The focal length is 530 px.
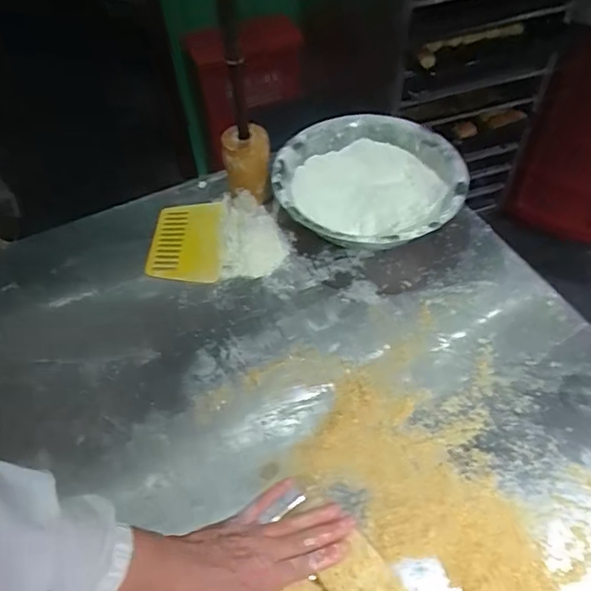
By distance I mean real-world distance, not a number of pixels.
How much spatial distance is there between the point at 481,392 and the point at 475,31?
1.088 meters

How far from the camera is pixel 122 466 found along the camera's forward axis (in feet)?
2.069

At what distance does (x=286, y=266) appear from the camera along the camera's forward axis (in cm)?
81.2

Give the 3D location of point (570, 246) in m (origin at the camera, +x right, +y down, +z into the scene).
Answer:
(0.965, -0.173, 1.877)

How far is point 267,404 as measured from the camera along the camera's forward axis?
66.1 centimetres

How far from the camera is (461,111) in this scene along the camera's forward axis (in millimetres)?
1491

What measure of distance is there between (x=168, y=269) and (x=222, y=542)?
44.1cm

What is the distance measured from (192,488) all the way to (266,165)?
48.4cm

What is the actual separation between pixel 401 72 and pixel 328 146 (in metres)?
0.522

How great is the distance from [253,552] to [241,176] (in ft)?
1.891

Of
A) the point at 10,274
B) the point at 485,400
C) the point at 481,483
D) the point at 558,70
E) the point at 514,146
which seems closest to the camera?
the point at 481,483

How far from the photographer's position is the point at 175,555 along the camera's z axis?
0.471 m

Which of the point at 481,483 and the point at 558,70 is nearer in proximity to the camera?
the point at 481,483

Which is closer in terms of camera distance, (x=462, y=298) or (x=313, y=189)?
(x=462, y=298)

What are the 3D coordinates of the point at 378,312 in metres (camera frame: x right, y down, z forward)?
(0.116, 0.023, 0.751)

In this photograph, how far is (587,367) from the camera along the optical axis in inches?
26.78

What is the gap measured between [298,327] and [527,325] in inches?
12.10

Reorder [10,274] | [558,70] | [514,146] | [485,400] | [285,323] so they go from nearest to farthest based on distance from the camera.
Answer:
[485,400] < [285,323] < [10,274] < [558,70] < [514,146]

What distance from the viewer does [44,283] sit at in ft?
2.723

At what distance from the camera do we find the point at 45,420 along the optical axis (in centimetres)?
67.5

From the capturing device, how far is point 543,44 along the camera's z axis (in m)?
1.423

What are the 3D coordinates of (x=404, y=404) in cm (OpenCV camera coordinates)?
(13.4, 13.4, 65.4)
